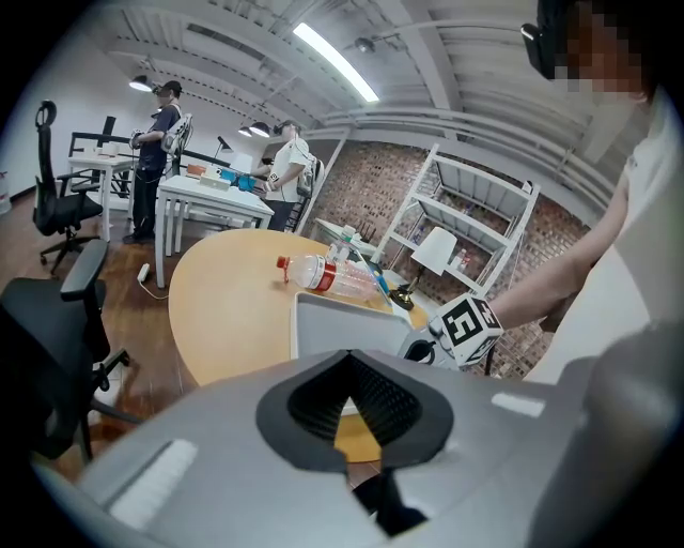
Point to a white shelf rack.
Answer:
(459, 236)

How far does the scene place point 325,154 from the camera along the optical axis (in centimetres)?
281.5

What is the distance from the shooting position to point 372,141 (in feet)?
7.322

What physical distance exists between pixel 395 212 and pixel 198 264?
7.054 feet

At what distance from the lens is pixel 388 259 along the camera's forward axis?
2028 mm

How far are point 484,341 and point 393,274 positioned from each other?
5.669 ft

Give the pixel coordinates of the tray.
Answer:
(343, 328)

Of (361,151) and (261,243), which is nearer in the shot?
(261,243)

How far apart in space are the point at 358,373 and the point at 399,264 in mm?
1983

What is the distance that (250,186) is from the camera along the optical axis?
1458 mm

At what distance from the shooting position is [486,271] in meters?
1.323

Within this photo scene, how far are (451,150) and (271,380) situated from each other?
258.3cm

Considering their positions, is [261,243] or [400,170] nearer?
[261,243]

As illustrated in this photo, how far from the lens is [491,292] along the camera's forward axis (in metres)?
1.312

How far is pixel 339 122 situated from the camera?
240.8cm

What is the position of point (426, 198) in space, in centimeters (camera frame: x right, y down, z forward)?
(69.4, -61.7, 119.6)

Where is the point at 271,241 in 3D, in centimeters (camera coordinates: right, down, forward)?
(-30.7, -13.2, 64.8)

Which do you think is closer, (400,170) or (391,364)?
(391,364)

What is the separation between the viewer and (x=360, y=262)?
0.633 meters
